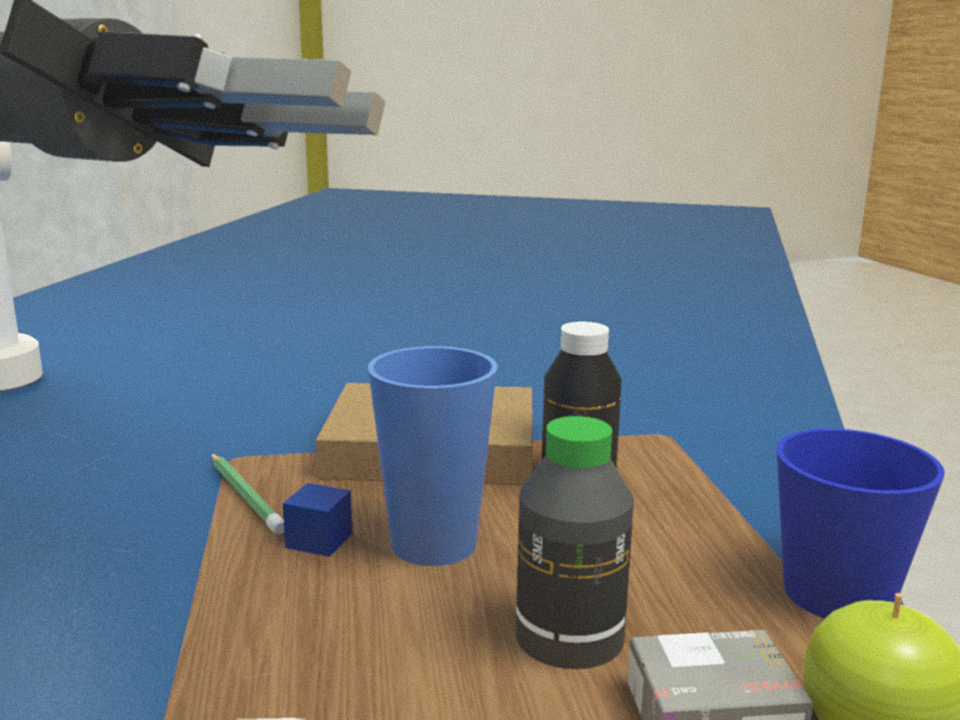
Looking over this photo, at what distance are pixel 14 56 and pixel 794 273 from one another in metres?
4.369

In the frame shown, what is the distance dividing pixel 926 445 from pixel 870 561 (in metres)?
2.252

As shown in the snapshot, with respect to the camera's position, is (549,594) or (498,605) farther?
(498,605)

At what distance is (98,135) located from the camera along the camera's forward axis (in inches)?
16.14

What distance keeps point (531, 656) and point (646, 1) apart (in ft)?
12.899

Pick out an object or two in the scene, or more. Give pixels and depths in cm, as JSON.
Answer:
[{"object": "cup", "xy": [851, 523], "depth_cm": 45.6}, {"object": "box", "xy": [714, 678], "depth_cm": 39.9}]

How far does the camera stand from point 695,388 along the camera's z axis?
32.28 inches

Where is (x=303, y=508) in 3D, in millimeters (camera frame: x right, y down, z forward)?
(-101, 85, 536)

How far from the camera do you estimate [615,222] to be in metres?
1.607

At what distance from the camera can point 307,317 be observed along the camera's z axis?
3.360 ft

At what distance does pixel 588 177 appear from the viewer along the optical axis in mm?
4103

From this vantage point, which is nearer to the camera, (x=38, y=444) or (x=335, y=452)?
(x=335, y=452)

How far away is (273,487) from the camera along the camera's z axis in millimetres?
625

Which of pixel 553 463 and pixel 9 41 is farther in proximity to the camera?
pixel 553 463

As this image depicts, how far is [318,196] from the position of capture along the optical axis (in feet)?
6.092

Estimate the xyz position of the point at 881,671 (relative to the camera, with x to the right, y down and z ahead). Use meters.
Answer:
(0.156, 0.121, 0.366)

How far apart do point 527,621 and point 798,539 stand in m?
0.148

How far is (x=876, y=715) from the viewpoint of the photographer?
14.37 inches
